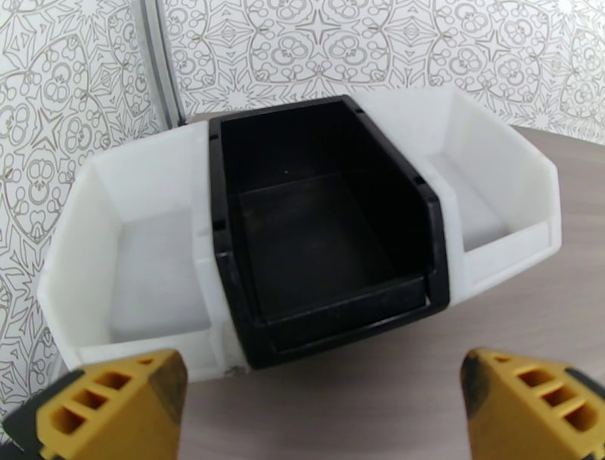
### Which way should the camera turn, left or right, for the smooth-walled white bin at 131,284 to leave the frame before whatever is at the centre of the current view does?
right

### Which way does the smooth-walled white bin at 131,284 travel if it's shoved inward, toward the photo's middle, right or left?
right

